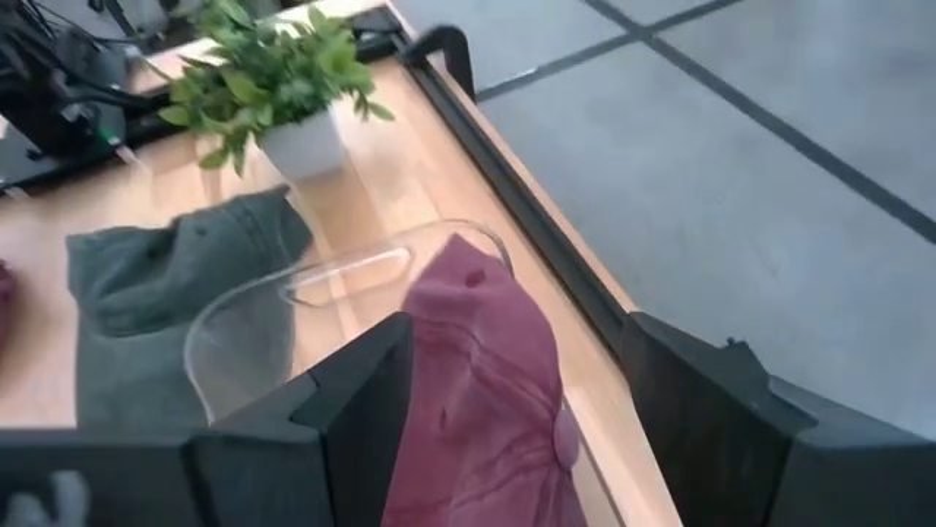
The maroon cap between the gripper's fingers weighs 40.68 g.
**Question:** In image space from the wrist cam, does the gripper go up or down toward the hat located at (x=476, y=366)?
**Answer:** down

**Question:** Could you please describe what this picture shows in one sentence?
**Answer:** A dark gripper is positioned above a light wooden table holding a maroon cap, a clear plastic container, a dark green cap and a leafy plant.

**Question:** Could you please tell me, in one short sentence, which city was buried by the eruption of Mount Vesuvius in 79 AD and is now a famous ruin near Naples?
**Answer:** The city was Pompeii.

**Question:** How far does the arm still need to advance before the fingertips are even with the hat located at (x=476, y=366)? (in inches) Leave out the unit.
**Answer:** 2.0

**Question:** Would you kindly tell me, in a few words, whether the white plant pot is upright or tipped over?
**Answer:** It is upright.

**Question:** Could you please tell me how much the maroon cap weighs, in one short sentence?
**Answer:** The maroon cap weighs 40.68 g.

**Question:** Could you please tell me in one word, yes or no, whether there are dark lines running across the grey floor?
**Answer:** Yes

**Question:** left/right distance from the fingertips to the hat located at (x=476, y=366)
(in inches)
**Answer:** left by 0.3

